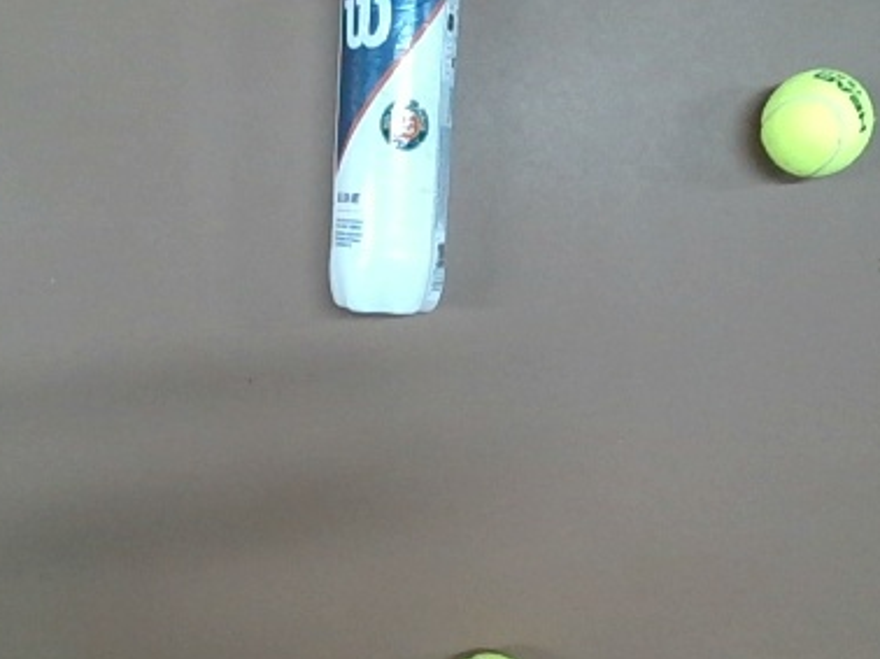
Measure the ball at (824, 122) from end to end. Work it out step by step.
True span ≈ 6.7 cm
Edge pixels: (762, 122), (874, 122)
Apparent span = 874 - 762 = 112 px
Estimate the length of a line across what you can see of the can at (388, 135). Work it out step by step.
True span ≈ 6.9 cm
Edge pixels: (339, 134), (451, 138)
Apparent span = √((451 - 339)² + (138 - 134)²) = 112 px
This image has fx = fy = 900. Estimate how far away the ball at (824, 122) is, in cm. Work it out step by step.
Depth = focal length · true span / apparent span = 900 · 6.7 / 112 = 53.8 cm
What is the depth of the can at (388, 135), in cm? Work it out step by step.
Depth = focal length · true span / apparent span = 900 · 6.9 / 112 = 55.4 cm
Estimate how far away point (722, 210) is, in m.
0.618
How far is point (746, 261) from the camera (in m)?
0.624
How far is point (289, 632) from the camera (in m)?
0.675
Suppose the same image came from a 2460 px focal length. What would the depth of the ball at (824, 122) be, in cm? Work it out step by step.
Depth = focal length · true span / apparent span = 2460 · 6.7 / 112 = 147.2 cm
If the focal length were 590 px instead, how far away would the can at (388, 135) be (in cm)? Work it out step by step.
Depth = focal length · true span / apparent span = 590 · 6.9 / 112 = 36.3 cm
